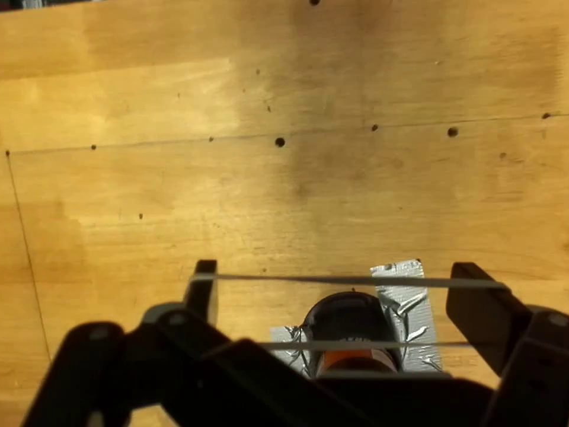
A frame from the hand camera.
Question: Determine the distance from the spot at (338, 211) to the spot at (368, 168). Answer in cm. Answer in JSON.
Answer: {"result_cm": 5.0}

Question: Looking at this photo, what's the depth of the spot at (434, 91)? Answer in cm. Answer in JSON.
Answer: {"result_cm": 40.2}

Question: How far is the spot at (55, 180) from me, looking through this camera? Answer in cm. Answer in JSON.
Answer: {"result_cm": 45.7}

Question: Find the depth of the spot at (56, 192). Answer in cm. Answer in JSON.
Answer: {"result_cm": 46.0}

